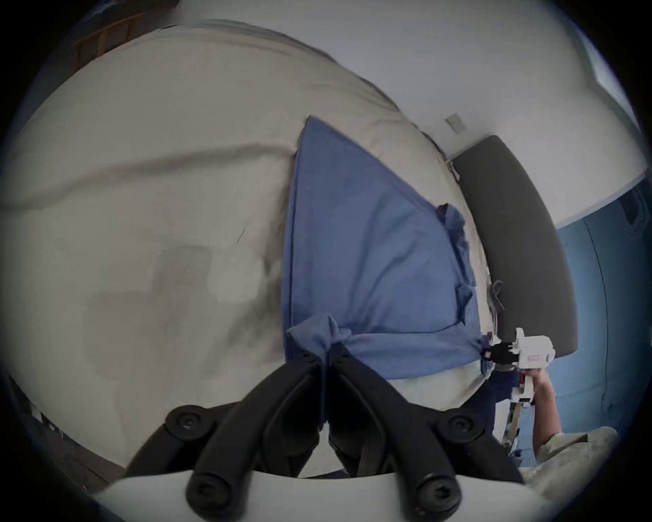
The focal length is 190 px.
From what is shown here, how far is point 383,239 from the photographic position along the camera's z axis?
0.984 ft

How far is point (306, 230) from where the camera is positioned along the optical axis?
223 mm

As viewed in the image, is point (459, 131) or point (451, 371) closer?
point (451, 371)

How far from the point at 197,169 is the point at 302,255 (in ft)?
0.498

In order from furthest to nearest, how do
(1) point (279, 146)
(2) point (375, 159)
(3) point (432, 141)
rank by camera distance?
(3) point (432, 141), (2) point (375, 159), (1) point (279, 146)

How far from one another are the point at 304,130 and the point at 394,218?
22.8cm

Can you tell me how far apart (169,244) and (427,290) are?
0.392 metres

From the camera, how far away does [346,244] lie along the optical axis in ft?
0.827

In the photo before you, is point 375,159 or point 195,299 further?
point 375,159

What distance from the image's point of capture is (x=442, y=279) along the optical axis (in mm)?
388

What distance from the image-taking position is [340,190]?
0.919 ft

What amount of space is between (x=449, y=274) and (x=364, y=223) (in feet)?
0.975

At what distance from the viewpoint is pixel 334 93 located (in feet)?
1.417

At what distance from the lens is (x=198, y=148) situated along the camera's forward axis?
0.166 metres

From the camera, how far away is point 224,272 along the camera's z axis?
163 millimetres

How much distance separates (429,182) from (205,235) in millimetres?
702

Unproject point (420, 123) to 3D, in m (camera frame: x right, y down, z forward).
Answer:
(0.657, -0.961, 1.012)

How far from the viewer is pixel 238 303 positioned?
16.5 cm

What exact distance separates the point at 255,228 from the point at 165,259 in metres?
0.098

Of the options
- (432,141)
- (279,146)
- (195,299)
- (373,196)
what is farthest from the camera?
(432,141)

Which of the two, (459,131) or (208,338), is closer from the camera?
(208,338)

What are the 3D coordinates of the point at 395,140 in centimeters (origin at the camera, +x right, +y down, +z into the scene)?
(23.5, -41.3, 54.6)

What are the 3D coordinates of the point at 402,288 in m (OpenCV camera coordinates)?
(0.120, 0.042, 0.289)
